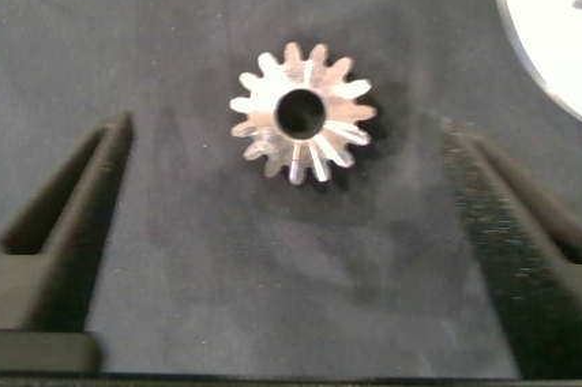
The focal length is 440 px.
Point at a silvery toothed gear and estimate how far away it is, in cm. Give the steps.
Location: (322, 106)
Endpoints: (247, 115), (373, 109)
Size in the image = sqrt((373 - 247)**2 + (115 - 109)**2) = 126 px
Real size ~ 4.0 cm
Distance from the camera = focal length * real size / size in the image = 440 * 4.0 / 126 = 14.0 cm
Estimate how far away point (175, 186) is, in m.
0.165
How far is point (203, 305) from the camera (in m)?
0.172
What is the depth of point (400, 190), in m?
0.157
